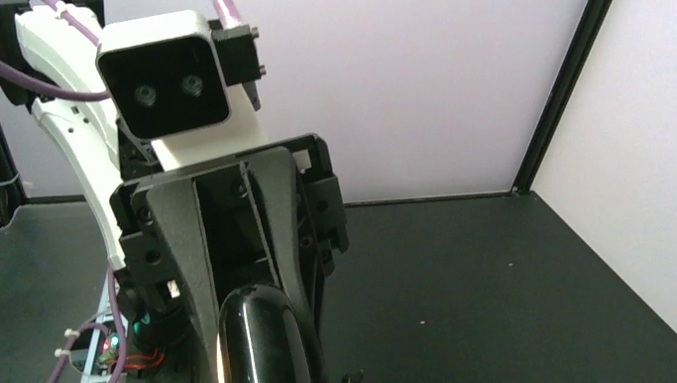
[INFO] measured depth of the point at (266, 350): 13.0 centimeters
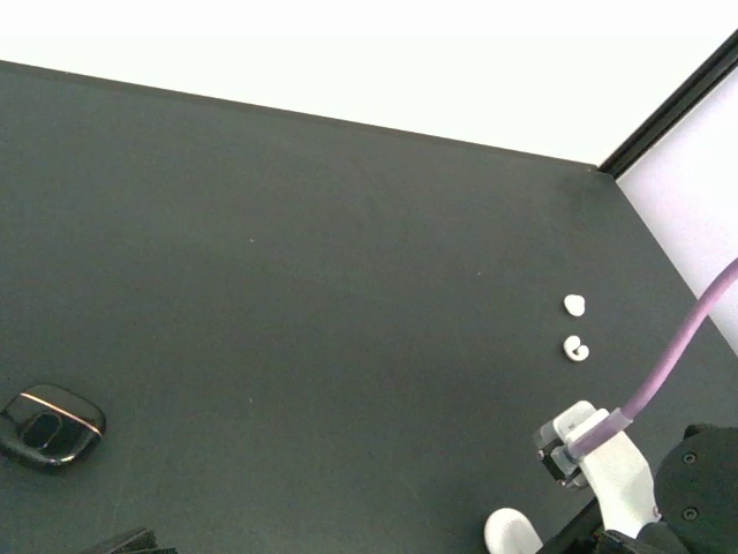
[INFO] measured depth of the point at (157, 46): 48.5 centimeters
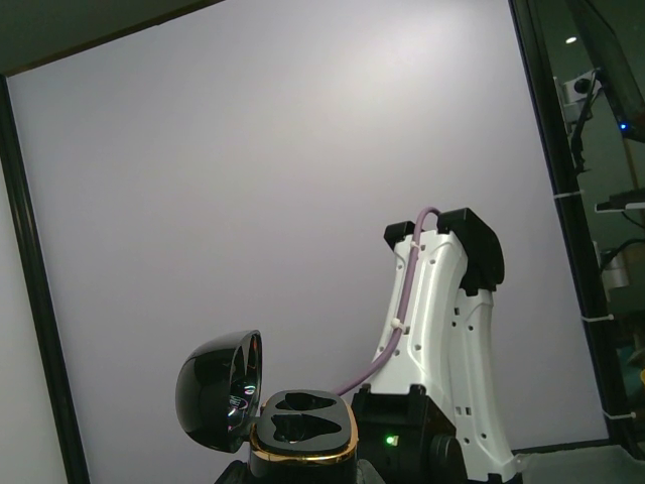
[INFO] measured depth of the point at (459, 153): 76.1 centimeters
